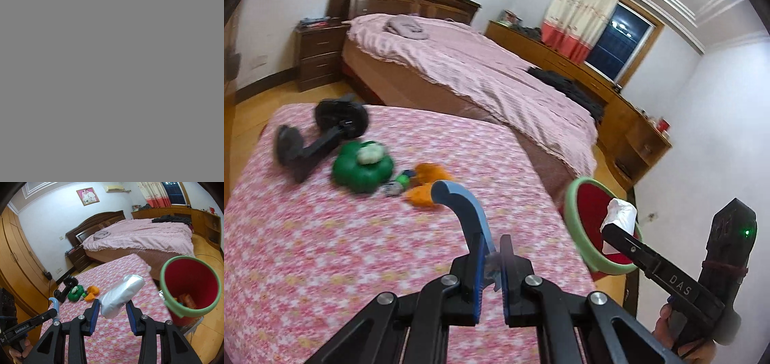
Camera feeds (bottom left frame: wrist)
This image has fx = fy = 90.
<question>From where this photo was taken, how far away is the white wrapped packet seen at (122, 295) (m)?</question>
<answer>Maybe 0.102 m.</answer>
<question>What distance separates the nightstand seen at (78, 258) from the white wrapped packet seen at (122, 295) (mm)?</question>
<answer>About 1960 mm apart.</answer>
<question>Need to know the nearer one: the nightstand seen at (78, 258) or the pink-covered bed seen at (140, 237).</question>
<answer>It looks like the pink-covered bed is nearer.</answer>
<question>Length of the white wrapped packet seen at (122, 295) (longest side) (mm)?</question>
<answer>Probably 70 mm.</answer>
